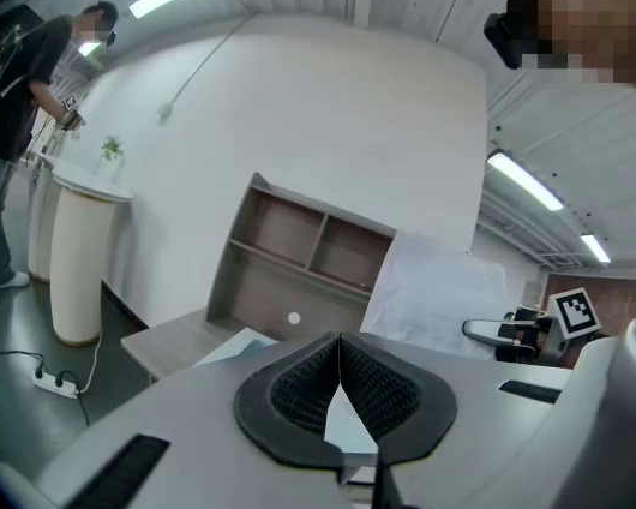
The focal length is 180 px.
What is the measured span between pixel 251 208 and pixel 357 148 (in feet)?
1.75

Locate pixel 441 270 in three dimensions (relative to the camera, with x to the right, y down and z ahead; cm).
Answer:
(20.8, 3.0, 26.9)

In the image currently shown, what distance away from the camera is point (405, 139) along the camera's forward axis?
71.0 centimetres

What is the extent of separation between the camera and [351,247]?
2.390 ft

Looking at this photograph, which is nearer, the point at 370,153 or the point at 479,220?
the point at 370,153

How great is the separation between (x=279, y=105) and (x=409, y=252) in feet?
3.20

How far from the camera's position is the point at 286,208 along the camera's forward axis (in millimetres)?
747

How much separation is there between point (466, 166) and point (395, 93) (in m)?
0.55

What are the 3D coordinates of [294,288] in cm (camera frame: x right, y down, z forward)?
(-9.8, 14.3, 75.1)

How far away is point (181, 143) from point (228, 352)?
1111 millimetres

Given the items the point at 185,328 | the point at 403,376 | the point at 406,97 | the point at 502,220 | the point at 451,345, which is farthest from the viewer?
the point at 502,220

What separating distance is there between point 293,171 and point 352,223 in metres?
0.38

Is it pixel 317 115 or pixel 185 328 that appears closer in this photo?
pixel 185 328

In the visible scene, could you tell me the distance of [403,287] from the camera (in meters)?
0.28

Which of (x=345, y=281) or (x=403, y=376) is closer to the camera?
(x=403, y=376)

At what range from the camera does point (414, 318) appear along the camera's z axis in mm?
254

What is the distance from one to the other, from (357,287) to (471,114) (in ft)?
3.90

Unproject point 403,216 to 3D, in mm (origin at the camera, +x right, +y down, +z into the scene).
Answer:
(367, -161, 715)

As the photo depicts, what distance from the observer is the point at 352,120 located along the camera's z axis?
0.73 metres

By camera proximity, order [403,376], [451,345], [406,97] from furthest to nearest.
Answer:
[406,97] > [451,345] > [403,376]

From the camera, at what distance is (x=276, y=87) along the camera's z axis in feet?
2.52

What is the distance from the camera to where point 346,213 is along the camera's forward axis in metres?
0.72

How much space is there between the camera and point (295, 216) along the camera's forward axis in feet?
2.45
